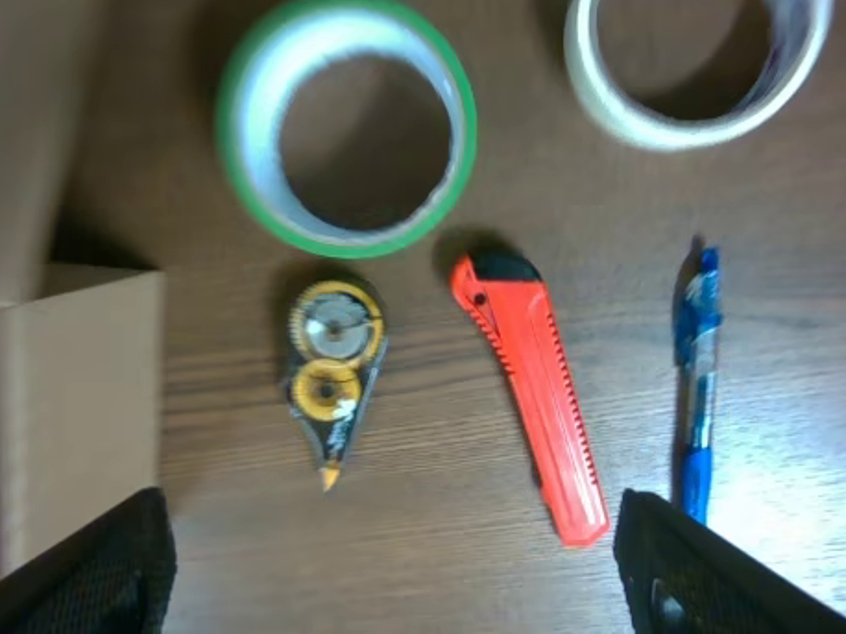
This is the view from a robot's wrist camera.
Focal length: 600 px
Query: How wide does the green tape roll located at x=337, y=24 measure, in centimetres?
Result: Maybe 9 centimetres.
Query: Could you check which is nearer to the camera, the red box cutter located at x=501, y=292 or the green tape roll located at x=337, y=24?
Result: The green tape roll is closest.
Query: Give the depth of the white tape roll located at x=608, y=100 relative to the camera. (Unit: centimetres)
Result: Approximately 23 centimetres.
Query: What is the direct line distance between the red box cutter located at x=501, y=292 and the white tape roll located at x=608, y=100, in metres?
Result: I'd say 0.08 metres.
